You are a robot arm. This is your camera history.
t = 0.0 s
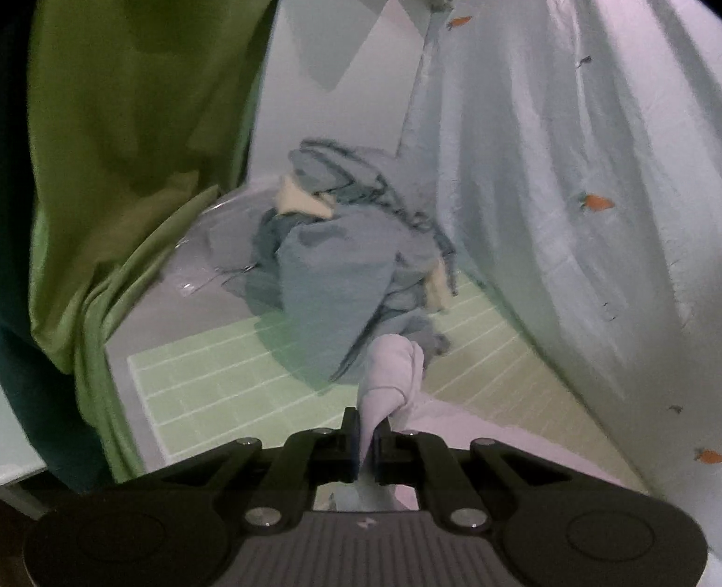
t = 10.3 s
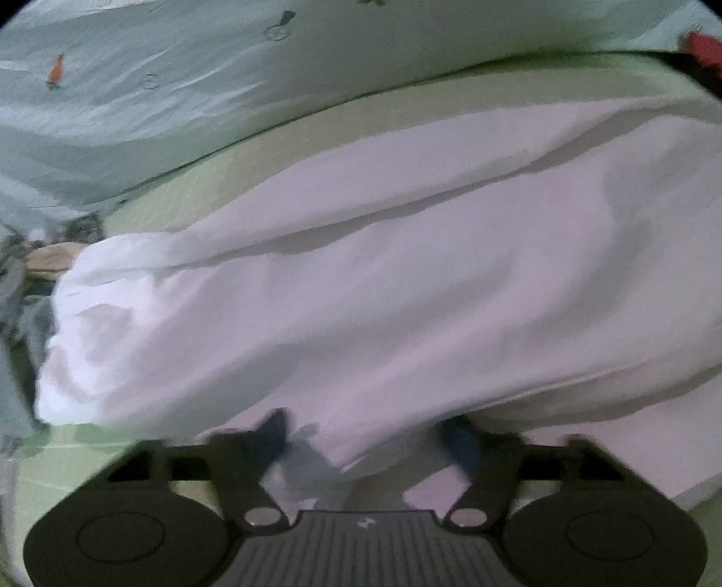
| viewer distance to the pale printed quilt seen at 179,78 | 33.2 cm |
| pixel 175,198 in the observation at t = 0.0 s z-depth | 53.1 cm |
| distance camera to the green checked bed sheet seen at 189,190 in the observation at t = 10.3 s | 42.4 cm |
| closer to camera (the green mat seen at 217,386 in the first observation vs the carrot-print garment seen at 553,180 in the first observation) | The green mat |
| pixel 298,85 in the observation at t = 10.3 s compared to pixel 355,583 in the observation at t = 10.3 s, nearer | Pixel 355,583 in the observation at t = 10.3 s |
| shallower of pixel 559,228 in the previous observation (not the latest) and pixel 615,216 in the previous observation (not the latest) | Pixel 615,216 in the previous observation (not the latest) |
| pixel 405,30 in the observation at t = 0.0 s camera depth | 60.6 cm |
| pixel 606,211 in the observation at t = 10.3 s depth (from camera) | 16.6 cm |
